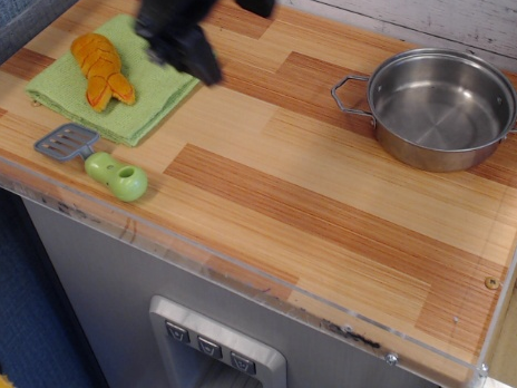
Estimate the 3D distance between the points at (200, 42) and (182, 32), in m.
0.01
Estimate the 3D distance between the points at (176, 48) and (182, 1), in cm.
2.7
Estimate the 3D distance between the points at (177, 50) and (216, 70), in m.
0.03
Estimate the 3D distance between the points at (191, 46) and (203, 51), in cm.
1.3
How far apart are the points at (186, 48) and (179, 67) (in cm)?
4.4
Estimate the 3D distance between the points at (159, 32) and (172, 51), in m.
0.01
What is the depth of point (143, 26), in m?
0.31
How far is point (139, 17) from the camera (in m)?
0.31
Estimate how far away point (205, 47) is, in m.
0.34
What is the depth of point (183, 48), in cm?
32.9
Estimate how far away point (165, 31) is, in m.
0.33
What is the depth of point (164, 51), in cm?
32.6
